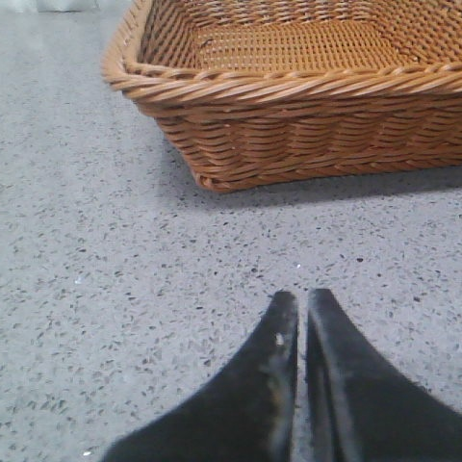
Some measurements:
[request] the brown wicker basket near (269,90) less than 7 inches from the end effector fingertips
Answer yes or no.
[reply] yes
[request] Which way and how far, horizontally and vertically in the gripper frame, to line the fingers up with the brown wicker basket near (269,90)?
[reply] left 0.4 inches, up 2.0 inches
